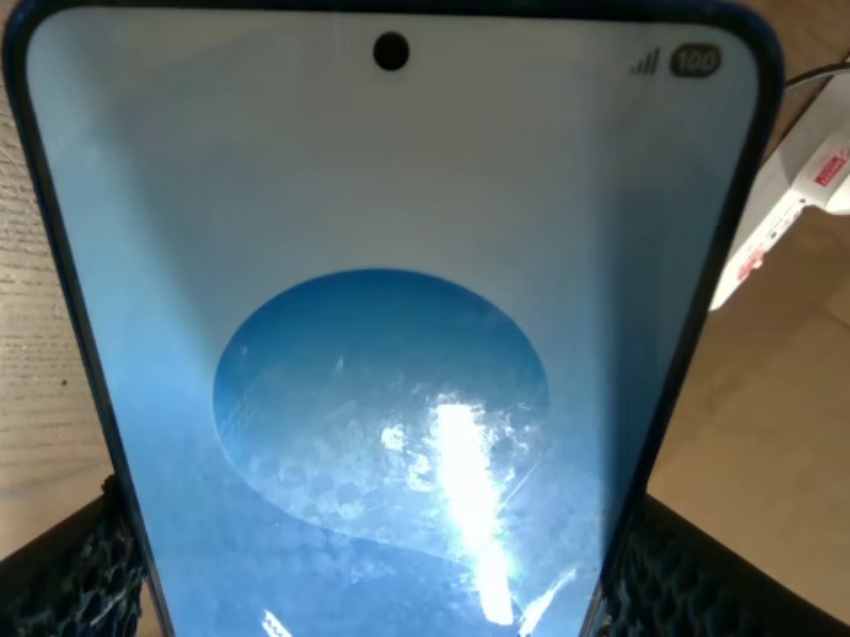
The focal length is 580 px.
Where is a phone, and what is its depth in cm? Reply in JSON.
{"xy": [391, 196], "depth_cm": 6.7}
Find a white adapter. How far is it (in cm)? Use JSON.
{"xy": [833, 160], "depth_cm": 34.7}
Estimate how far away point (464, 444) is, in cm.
8.2
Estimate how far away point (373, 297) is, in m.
0.072
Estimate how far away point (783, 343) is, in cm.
76.3
